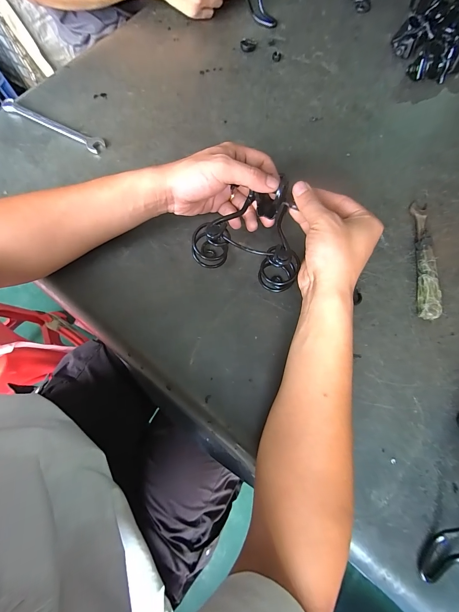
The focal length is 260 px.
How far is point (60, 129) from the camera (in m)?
0.383
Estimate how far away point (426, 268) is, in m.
0.340
